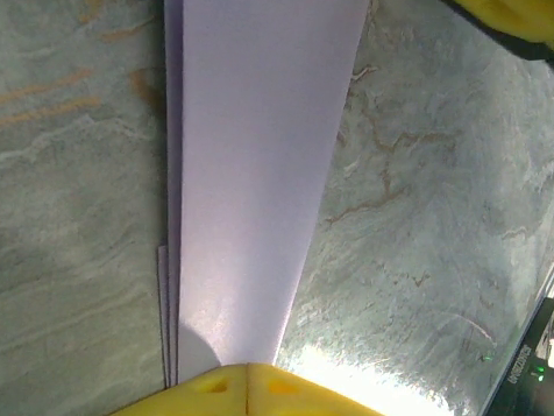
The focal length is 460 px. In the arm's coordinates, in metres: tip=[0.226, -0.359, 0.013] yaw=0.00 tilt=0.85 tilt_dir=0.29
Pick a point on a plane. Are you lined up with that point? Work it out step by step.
Plane: pixel (261, 148)
Where the gripper would land, going straight down: (232, 384)
Offset right in the image ≈ 0.005 m
Offset up in the image ≈ 0.048 m
Image right, in the arm's axes = (cos(yaw), sin(yaw)) = (cos(0.00), sin(0.00)) = (1.000, 0.000)
Image up, in the arm's axes = (-sin(yaw), cos(yaw)) = (0.000, 1.000)
Move = offset right × image right + offset up × image up = 0.005 × (1.000, 0.000) + 0.048 × (0.000, 1.000) = (0.005, 0.048) m
New position = tip + move = (0.226, -0.359) + (0.005, 0.048) = (0.231, -0.311) m
Length of the move = √(0.005² + 0.048²) = 0.048 m
Lined up (within 0.02 m)? 0.048 ≥ 0.02, so no
